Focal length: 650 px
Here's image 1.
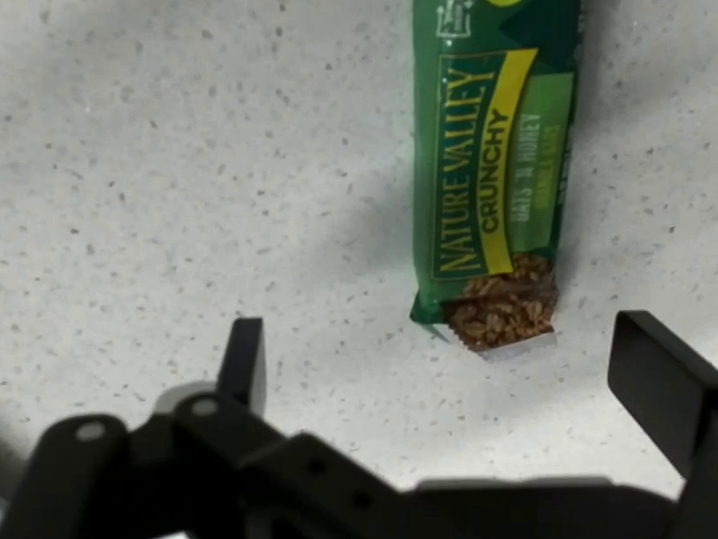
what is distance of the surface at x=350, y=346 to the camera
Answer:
about 0.231 metres
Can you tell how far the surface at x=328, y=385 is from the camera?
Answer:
about 0.240 metres
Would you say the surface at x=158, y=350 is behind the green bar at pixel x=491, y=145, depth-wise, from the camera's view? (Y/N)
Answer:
Y
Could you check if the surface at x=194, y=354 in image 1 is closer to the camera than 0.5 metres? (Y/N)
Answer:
Y
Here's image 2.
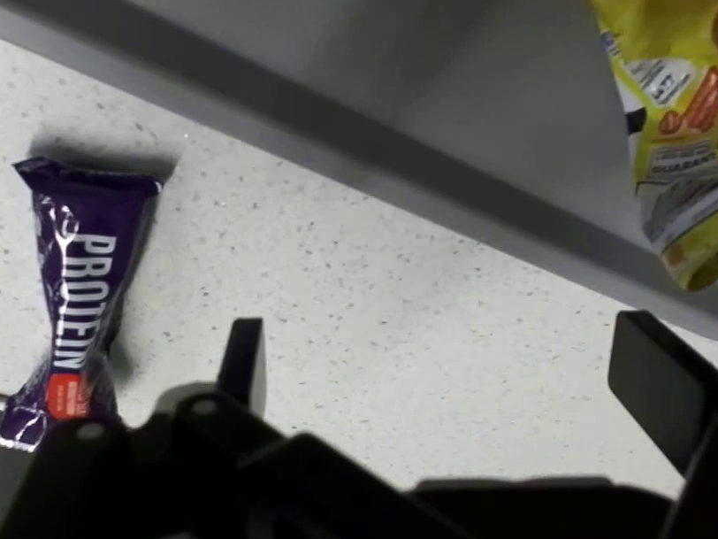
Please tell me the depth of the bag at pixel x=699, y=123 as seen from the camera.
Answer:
about 0.183 metres
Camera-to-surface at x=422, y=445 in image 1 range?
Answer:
about 0.265 metres
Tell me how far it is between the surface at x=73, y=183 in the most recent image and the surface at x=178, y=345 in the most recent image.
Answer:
about 0.102 metres
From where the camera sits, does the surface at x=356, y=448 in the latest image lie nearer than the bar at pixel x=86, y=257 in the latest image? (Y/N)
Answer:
N
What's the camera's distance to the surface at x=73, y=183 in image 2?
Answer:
about 0.215 metres
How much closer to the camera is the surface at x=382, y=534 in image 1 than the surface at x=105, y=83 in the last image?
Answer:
0.127 metres
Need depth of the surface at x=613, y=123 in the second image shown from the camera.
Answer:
about 0.239 metres
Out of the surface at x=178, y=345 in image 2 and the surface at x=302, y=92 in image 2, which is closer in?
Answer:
the surface at x=302, y=92 in image 2
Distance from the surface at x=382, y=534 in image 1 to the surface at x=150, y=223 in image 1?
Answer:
about 0.141 metres
